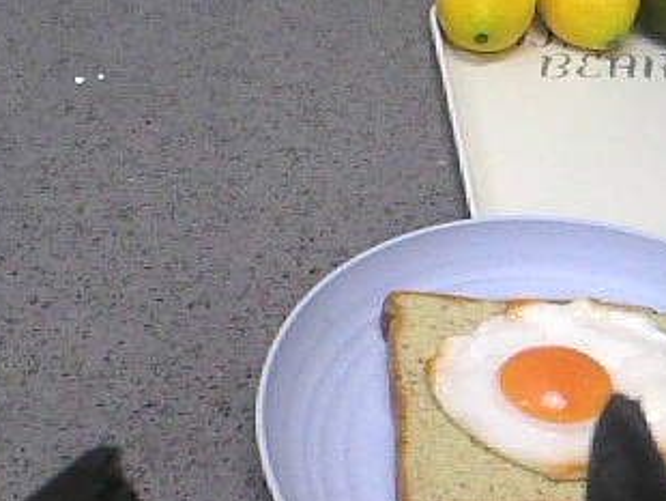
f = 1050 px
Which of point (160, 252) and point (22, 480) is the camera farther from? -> point (160, 252)
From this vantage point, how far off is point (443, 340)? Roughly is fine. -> 39 centimetres
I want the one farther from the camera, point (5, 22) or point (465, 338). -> point (5, 22)
